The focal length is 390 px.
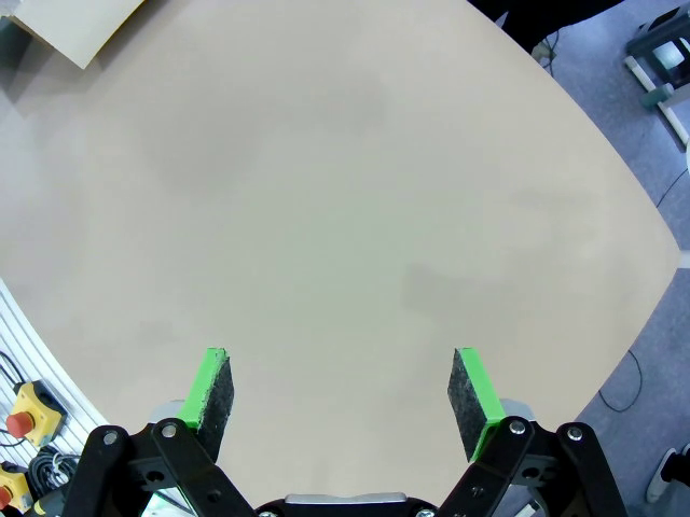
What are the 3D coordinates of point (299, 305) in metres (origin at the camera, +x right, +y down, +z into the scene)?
(-0.041, 0.035, 0.343)

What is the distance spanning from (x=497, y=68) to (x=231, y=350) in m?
0.379

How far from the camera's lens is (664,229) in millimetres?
340

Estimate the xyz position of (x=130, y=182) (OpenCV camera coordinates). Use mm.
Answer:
(-213, -83, 341)

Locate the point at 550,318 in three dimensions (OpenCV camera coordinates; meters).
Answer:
(0.199, 0.051, 0.342)

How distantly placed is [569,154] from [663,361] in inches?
47.39

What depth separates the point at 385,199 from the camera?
1.119 ft

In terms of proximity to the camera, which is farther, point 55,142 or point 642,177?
point 642,177

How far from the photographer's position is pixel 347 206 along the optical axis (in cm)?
34.1

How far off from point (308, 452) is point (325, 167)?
269 mm

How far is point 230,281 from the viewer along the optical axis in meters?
0.343

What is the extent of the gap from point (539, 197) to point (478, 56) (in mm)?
154

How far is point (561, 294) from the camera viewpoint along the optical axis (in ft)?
1.122

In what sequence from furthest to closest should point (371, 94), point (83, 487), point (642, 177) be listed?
point (642, 177) → point (371, 94) → point (83, 487)

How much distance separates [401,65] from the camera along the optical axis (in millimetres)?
338

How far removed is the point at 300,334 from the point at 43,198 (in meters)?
0.330

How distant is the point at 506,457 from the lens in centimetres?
8.2

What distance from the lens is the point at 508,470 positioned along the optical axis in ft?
0.256

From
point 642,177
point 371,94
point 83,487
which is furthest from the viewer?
point 642,177

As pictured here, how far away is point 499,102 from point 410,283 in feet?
0.652

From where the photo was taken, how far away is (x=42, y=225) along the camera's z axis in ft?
1.124

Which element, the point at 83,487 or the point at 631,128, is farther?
the point at 631,128

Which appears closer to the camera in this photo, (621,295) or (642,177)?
(621,295)
